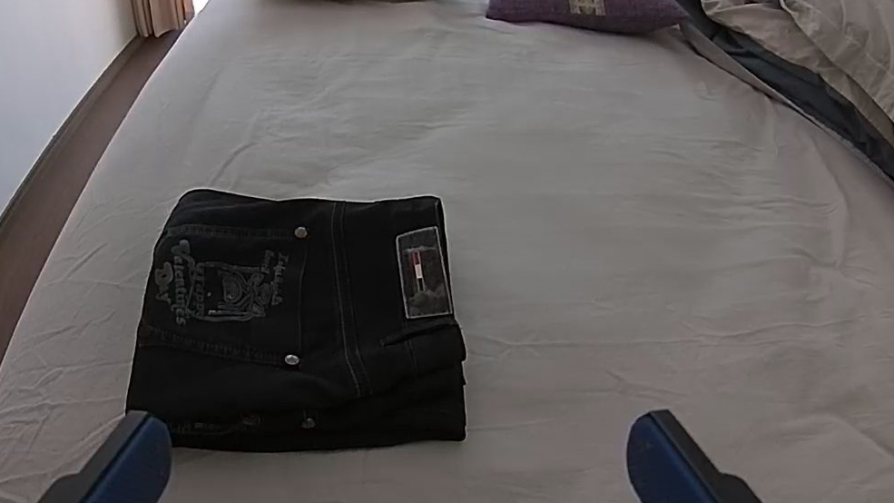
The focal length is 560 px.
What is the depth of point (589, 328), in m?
0.45
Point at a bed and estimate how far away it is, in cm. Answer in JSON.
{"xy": [578, 188], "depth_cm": 59.2}
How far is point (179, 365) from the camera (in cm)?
35.5
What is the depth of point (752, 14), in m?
0.87
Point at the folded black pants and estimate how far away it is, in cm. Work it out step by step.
Position in the image: (301, 320)
Edges: (140, 317), (459, 328)
Apparent size = √((459 − 140)² + (328 − 317)²) = 319 px
True size ≈ 22.7 cm
Distance = focal length × true size ÷ apparent size = 560 × 22.7 ÷ 319 = 39.8 cm
